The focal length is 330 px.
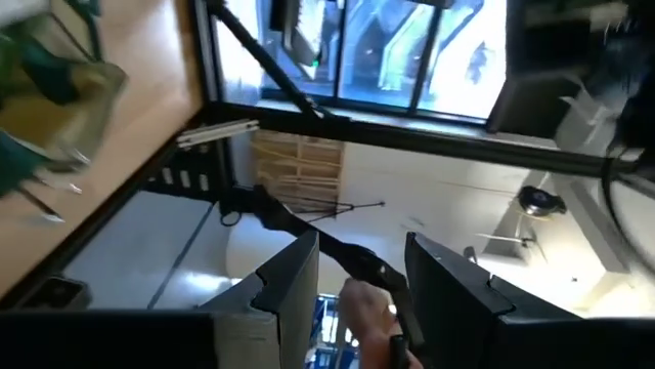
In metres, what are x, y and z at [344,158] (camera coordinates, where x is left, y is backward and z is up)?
(-0.145, -3.482, 0.309)

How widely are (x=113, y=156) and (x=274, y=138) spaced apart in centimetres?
324.8

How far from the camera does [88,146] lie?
8.41 inches

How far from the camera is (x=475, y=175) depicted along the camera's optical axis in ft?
10.84

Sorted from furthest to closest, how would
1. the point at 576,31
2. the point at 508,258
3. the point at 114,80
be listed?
the point at 508,258
the point at 114,80
the point at 576,31

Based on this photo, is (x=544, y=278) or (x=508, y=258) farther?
(x=508, y=258)

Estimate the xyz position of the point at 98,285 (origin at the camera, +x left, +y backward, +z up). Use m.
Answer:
(1.135, -1.606, -0.477)

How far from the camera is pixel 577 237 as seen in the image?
281.7 centimetres

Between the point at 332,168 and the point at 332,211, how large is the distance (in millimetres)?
549

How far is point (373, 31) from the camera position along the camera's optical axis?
10.269 ft

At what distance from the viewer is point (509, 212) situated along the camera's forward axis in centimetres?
341.0

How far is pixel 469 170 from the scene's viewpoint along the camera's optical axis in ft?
10.81

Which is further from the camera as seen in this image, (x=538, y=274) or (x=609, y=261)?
(x=538, y=274)

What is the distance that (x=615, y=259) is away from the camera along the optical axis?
99.20 inches

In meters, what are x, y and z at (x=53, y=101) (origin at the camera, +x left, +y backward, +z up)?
(0.192, -0.227, 0.059)

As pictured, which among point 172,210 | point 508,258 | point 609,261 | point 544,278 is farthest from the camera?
point 508,258

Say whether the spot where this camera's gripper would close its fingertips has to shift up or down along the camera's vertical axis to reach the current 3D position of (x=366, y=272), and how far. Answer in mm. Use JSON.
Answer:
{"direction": "down", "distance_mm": 158}

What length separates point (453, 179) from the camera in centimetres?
336.8

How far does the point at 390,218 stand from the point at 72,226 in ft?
11.40

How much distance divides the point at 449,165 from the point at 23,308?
11.020 ft

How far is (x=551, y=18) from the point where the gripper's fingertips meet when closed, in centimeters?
15.4

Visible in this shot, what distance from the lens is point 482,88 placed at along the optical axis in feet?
10.58

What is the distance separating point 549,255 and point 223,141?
3326 millimetres

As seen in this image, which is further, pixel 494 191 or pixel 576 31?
pixel 494 191

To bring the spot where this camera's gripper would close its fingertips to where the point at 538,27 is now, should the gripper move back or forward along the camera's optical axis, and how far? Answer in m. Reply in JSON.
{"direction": "forward", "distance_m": 0.056}

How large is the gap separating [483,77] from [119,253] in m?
3.27

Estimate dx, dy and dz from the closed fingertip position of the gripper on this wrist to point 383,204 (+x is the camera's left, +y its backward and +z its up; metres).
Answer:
(-0.569, -3.539, -0.163)
